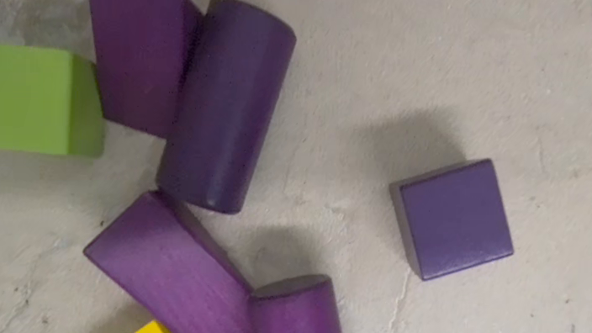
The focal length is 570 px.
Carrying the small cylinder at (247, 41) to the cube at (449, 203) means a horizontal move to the right in the frame.
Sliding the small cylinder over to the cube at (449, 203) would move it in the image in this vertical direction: down.
